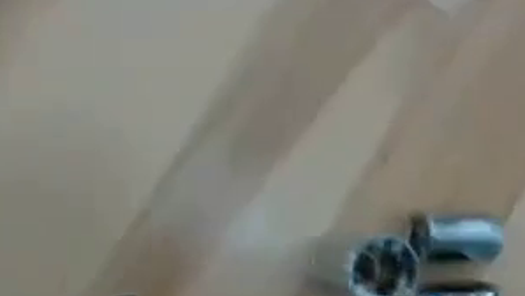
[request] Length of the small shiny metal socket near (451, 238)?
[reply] 1 inch
